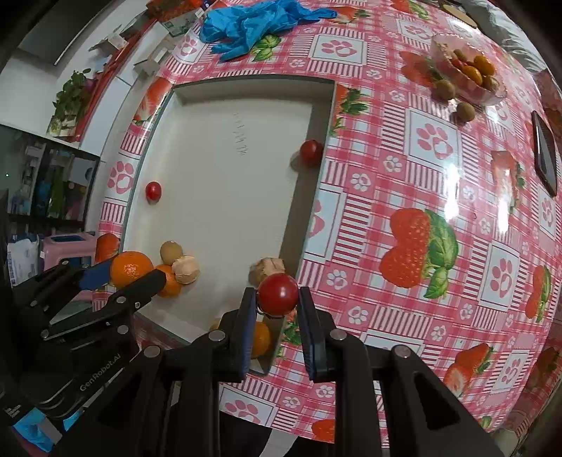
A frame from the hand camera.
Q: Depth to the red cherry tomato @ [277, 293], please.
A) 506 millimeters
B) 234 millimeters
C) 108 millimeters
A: C
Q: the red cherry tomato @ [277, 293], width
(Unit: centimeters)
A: 2.1 centimeters
